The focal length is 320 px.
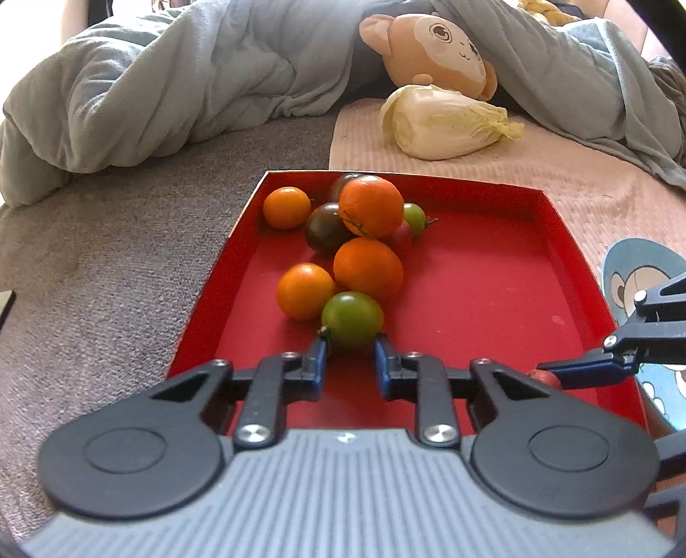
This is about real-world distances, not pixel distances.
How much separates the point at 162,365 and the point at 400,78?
44.4 cm

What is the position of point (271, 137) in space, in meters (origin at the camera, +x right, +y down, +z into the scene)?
(-0.101, -0.168, 0.391)

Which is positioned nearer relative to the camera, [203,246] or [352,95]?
[203,246]

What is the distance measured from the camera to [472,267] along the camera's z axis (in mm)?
215

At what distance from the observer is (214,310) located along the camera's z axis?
0.171m

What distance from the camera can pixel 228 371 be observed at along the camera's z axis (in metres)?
0.090

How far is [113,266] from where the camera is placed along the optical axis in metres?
0.229

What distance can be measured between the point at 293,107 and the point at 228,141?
0.110 m

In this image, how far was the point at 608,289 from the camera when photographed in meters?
0.186

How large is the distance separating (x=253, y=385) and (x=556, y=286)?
21.5 centimetres

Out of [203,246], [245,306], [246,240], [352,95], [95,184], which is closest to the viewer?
[245,306]

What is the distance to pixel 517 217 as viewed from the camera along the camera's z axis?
24.9 centimetres

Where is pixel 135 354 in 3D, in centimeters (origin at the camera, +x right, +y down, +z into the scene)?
(-13.9, 5.9, 16.9)

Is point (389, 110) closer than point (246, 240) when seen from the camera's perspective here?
No

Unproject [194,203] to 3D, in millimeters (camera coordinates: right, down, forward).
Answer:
(-154, -61, 290)

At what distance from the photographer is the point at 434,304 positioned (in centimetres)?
19.4

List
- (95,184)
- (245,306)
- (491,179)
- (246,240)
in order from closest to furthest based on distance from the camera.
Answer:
1. (245,306)
2. (246,240)
3. (491,179)
4. (95,184)

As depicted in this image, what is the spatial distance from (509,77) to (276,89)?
1.259 ft

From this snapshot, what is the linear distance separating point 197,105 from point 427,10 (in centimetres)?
39.9

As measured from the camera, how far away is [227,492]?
0.125 feet

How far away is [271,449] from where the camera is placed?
0.167 feet

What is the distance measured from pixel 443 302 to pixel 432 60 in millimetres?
343

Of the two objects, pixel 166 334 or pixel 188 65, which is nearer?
pixel 166 334
